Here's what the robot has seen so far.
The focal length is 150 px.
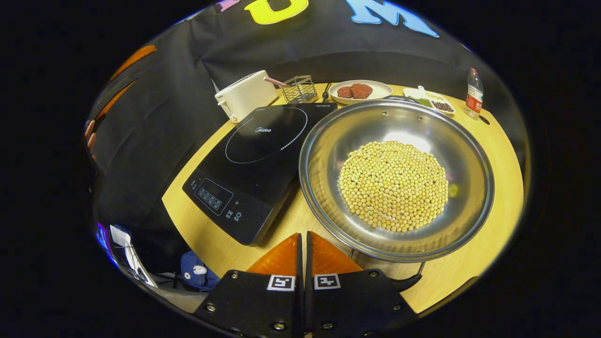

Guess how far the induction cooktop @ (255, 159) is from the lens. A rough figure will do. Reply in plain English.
It's 25 cm away.
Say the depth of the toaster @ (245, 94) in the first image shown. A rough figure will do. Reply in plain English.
The toaster @ (245, 94) in the first image shown sits about 41 cm away.
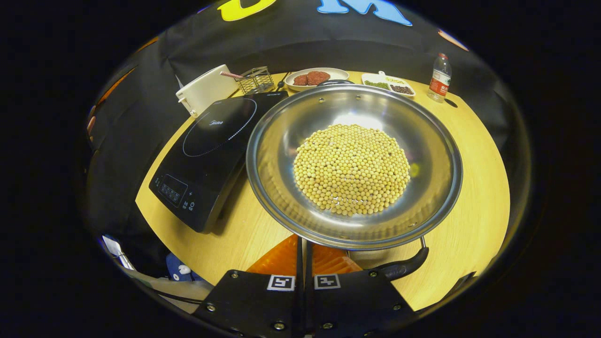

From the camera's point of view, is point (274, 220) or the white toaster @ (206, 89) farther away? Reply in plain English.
The white toaster @ (206, 89) is the farther one.
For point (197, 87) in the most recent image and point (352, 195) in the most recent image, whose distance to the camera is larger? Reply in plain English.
The farther one is point (197, 87) in the most recent image.
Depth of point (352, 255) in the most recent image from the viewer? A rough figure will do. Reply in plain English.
I'd estimate 15 cm.
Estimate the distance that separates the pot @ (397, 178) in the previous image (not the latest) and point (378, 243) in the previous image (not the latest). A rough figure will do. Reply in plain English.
Best guess: 11 cm.
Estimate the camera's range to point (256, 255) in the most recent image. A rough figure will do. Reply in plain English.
Depth: 17 cm.
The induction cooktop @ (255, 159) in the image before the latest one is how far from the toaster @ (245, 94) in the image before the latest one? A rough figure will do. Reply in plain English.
It's about 34 cm.
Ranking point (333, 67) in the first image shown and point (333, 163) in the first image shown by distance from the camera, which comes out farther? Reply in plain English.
Point (333, 67) in the first image shown is further.
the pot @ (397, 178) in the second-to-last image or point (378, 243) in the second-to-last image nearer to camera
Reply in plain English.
That would be point (378, 243) in the second-to-last image.
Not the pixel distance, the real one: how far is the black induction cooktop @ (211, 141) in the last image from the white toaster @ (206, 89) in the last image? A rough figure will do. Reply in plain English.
roughly 31 cm
